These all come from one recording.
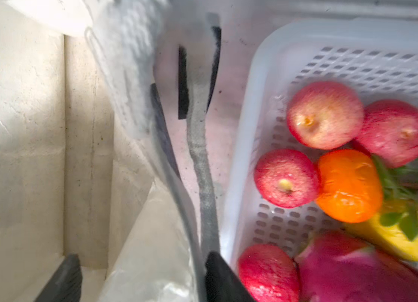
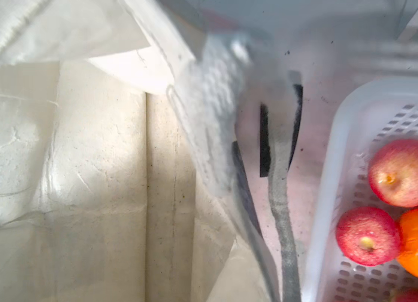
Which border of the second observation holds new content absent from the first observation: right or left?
left

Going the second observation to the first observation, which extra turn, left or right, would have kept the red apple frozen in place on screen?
left

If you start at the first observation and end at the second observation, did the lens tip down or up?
up

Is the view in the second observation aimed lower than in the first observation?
no

